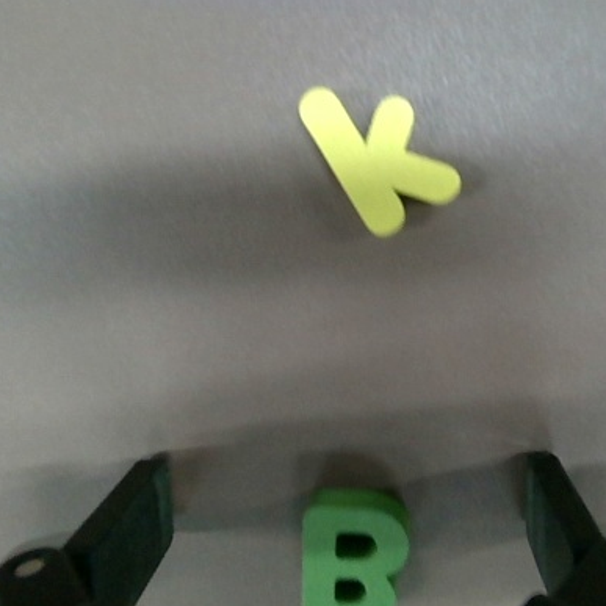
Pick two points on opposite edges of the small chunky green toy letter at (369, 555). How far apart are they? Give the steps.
Actual span ≈ 2.4 cm
Edge pixels: (303, 555), (407, 555)
Apparent span = 407 - 303 = 104 px
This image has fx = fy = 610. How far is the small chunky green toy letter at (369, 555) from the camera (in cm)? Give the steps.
Depth = focal length · actual span / apparent span = 610 · 2.4 / 104 = 14.1 cm
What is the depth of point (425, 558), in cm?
14.7
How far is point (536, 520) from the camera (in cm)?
13.6
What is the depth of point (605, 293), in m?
0.136
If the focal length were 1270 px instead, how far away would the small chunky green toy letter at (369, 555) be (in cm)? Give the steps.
Depth = focal length · actual span / apparent span = 1270 · 2.4 / 104 = 29.3 cm
